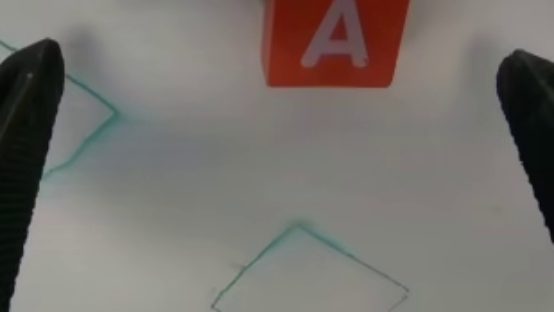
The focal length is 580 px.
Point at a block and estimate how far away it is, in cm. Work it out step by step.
Position in the image: (336, 18)
Edges: (264, 15), (404, 19)
Apparent size = sqrt((404 - 264)^2 + (19 - 15)^2) = 140 px
True size: about 3.1 cm
Depth = focal length * true size / apparent size = 580 * 3.1 / 140 = 12.8 cm
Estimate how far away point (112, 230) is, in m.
0.175
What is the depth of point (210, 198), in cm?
17.1
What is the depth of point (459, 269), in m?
0.196
